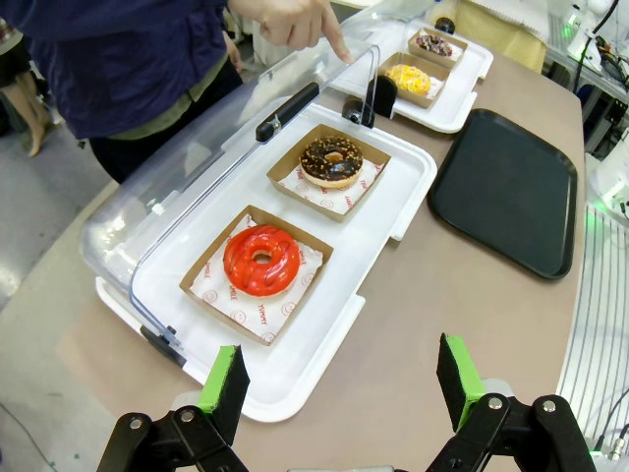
The spot at (72, 388) sits 1.073 m from the camera.
Between the spot at (539, 274) and the black tray at (511, 187), the one closer to the camera is the spot at (539, 274).
The depth of the spot at (359, 82) is 0.490 m.
The spot at (450, 188) sits 0.545 m from the camera.
